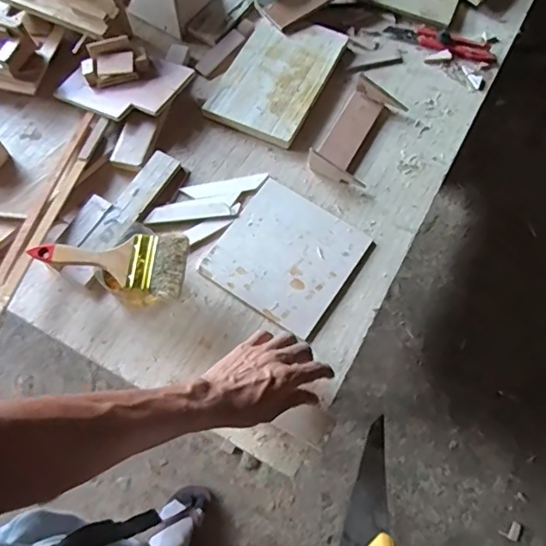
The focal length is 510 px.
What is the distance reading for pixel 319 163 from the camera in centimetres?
75.8

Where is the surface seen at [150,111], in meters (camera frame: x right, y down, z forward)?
(-0.182, -0.239, 0.763)

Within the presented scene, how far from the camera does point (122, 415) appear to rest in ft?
1.435

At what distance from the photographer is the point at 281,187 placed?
0.741 meters

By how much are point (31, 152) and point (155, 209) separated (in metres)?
0.223

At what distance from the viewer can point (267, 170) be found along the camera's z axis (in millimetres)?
760

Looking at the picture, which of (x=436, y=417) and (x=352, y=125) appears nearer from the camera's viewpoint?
(x=352, y=125)

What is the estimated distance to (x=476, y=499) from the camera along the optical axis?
1.352 m

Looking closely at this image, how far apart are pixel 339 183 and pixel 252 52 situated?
27.0cm

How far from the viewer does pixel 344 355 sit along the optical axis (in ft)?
2.125

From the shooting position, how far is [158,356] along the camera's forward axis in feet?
2.113

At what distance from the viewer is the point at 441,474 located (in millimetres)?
1364

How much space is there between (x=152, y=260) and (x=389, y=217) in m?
0.335

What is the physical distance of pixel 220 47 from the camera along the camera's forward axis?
0.837 meters

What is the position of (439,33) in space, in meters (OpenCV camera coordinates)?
(0.281, -0.404, 0.866)

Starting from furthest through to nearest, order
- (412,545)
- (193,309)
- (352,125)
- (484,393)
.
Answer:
(484,393), (412,545), (352,125), (193,309)

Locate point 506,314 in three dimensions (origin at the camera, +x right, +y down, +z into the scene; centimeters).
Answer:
(69.7, 12.5, 153.4)

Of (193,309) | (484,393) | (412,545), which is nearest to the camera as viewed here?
(193,309)

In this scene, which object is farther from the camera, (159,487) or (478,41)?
(159,487)

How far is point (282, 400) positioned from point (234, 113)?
0.445m

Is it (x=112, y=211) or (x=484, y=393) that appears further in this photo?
(x=484, y=393)

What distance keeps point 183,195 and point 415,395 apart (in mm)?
991
